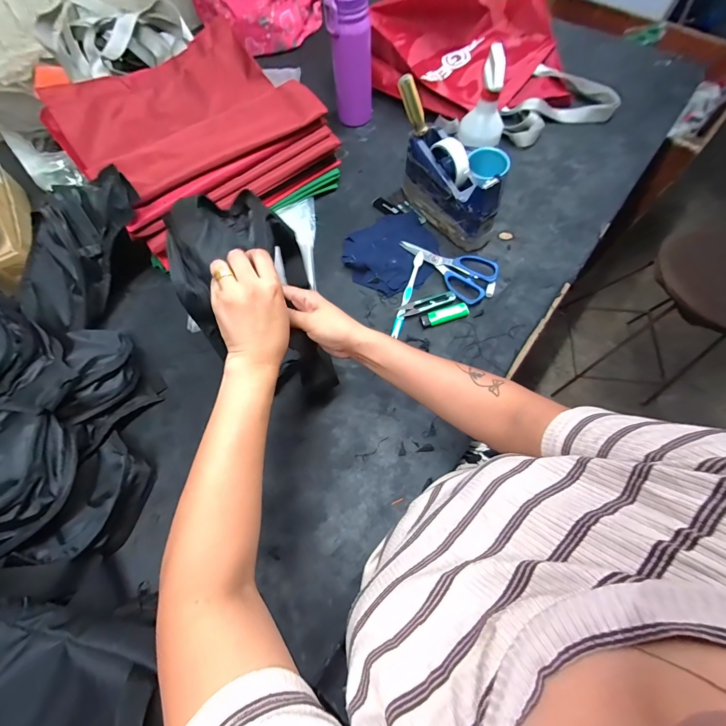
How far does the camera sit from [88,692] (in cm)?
28.9

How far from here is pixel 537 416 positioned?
1.103 ft

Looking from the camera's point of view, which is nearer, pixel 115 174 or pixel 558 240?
pixel 115 174

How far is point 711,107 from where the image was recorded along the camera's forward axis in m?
0.989

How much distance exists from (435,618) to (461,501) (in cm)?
9.2

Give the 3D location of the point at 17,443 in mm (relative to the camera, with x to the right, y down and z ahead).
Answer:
(-414, 97, 396)

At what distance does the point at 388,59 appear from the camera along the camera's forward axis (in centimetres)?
72.2

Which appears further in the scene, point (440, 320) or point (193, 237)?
point (440, 320)

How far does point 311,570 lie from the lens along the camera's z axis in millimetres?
422

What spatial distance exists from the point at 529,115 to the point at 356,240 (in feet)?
1.600

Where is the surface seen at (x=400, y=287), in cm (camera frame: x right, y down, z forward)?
(6.5, -13.1, 57.8)

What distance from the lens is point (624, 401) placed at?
131.3cm

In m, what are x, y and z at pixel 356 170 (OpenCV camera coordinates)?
(-0.013, -0.404, 0.696)

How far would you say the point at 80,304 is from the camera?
522mm

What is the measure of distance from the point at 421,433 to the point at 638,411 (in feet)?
4.408

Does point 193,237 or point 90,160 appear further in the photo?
point 90,160

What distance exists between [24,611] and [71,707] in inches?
4.00

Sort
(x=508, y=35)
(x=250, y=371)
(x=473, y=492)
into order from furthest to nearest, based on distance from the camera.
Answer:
(x=508, y=35) → (x=250, y=371) → (x=473, y=492)

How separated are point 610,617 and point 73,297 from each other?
0.713 m

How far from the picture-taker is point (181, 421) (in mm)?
493

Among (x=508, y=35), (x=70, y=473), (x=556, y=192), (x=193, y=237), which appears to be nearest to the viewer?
(x=193, y=237)

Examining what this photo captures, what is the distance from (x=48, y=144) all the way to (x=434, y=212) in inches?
30.43

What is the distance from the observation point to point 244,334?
0.318 meters
